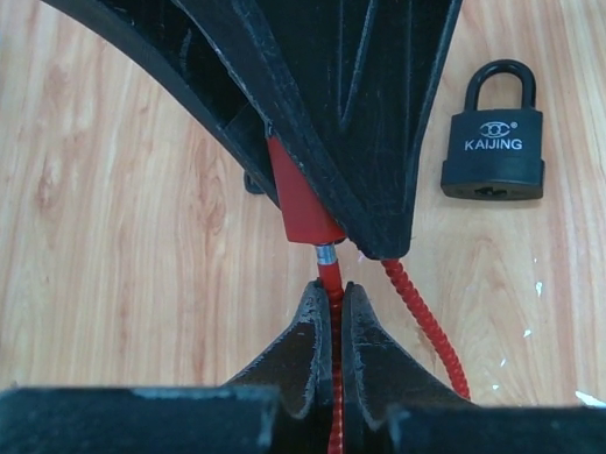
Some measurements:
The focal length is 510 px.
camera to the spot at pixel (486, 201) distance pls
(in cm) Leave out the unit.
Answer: 30
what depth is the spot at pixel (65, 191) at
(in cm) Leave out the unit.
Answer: 47
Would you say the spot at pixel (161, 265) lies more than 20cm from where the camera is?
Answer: yes
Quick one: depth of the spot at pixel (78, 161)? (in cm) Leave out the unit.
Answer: 47
